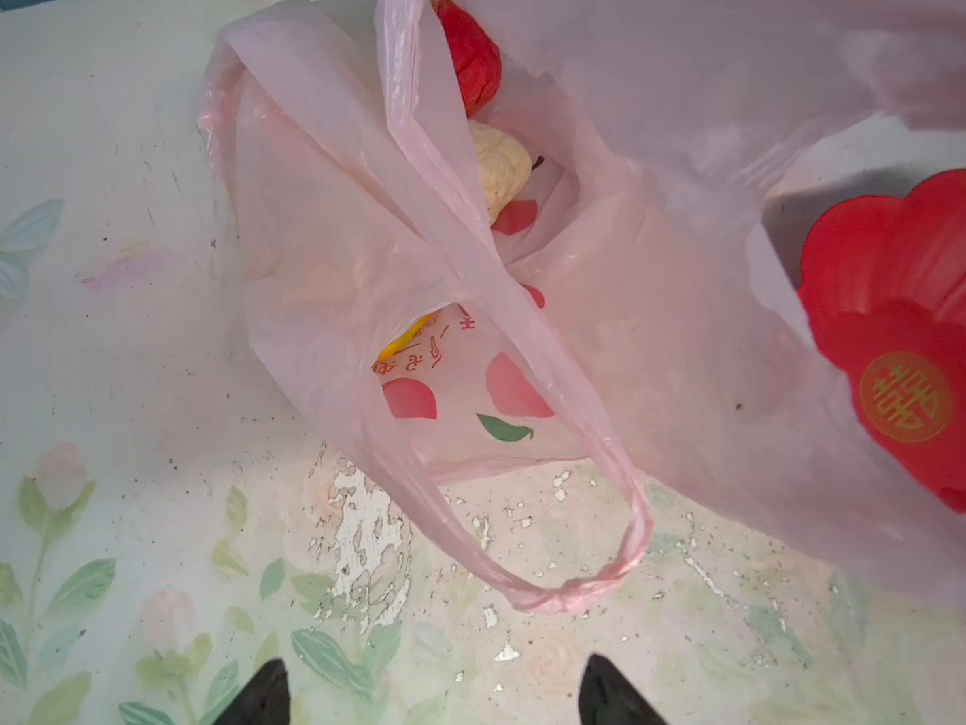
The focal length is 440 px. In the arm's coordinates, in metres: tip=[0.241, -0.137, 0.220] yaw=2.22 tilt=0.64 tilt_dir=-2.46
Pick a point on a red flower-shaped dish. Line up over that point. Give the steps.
Red flower-shaped dish: pixel (940, 275)
Where the gripper would land: (433, 558)
Offset right in the picture ≈ 0.352 m
Offset up in the picture ≈ 0.182 m
Picture right, in the arm's axes = (cos(yaw), sin(yaw)) = (cos(2.22), sin(2.22)) = (-0.605, 0.797)
Picture up, in the arm's axes = (-sin(yaw), cos(yaw)) = (-0.797, -0.605)
Move = offset right × picture right + offset up × picture up = 0.352 × (-0.605, 0.797) + 0.182 × (-0.797, -0.605) = (-0.358, 0.170) m
New position = tip + move = (0.241, -0.137) + (-0.358, 0.170) = (-0.117, 0.033) m
Length of the move = √((-0.358)² + 0.170²) = 0.396 m
Lined up before the move (within 0.02 m)? 0.396 ≥ 0.02, so no
